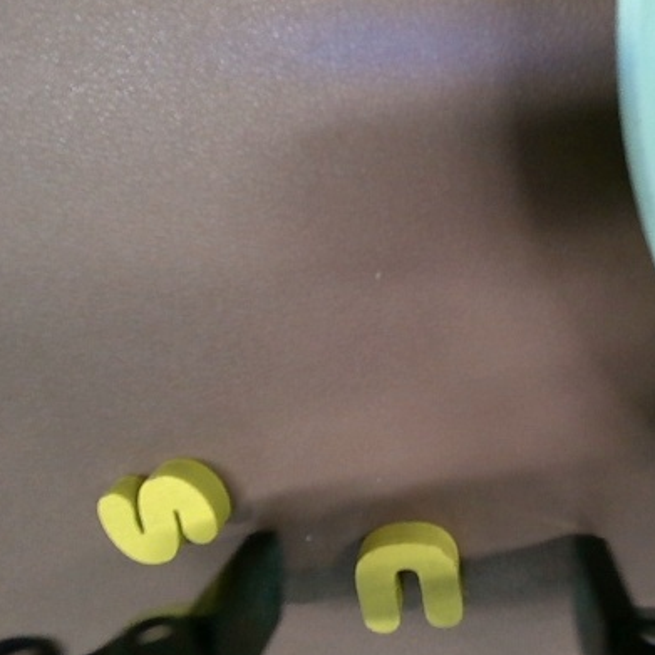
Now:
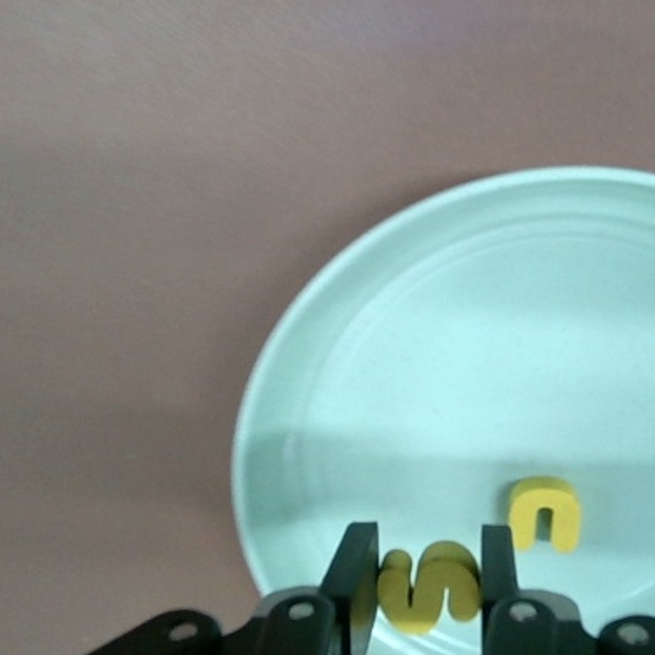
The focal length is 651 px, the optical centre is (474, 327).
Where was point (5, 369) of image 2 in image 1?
[142, 190]
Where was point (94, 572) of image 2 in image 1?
[377, 497]
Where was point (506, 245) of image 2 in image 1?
out of view
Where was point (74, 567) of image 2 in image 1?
[345, 499]
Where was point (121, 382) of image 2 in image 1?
[332, 141]
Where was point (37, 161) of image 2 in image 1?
out of view
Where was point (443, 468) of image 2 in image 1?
out of view
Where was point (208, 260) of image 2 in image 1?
out of view
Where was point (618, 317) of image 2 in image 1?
out of view
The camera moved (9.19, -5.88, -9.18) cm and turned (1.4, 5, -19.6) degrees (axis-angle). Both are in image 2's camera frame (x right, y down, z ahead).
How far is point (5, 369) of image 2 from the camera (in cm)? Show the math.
Same point in image 1: (142, 190)
Lens distortion: too large to triangulate
Estimated depth ~ 21.1 cm
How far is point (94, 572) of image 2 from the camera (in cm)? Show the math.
Same point in image 1: (377, 497)
Lens distortion: small
With the camera's turn undone = (377, 497) rotated by (-1.4, -5, 19.6) degrees = (262, 464)
Parallax in x = 262 - 94 = 168 px
Pixels from centre = 262 - 474 = -212 px
Depth = (focal length * move right - pixels from centre * move ahead) / parallax = (651 * 9.19 - (-212) * (-9.18)) / 168 = (5982.69 - 1946.16) / 168 = 4036.53 / 168 = 24.0 cm
